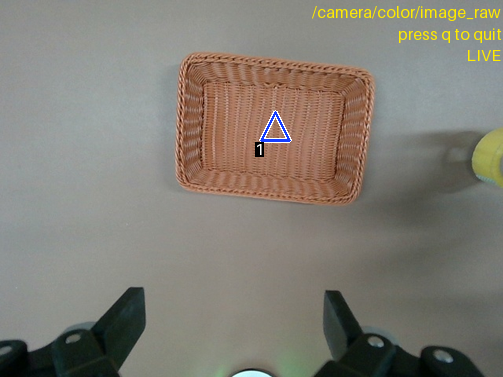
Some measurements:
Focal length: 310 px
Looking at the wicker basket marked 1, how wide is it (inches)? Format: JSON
{"value_in": 9.7}
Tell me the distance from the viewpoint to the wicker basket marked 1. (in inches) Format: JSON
{"value_in": 23.8}
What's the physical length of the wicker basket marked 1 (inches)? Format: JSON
{"value_in": 13.7}
